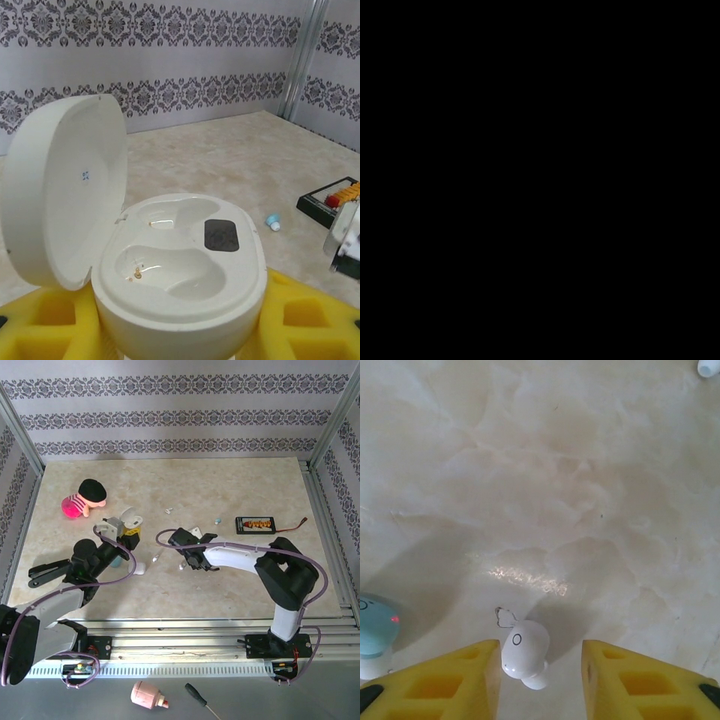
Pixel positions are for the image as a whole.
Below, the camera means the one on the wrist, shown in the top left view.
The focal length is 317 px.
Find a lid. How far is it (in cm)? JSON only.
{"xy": [66, 187], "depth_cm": 7.5}
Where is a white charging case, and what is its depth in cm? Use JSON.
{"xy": [178, 268], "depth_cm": 7.2}
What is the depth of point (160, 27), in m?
0.573
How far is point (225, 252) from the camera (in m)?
0.073
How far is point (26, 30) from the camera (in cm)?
45.2
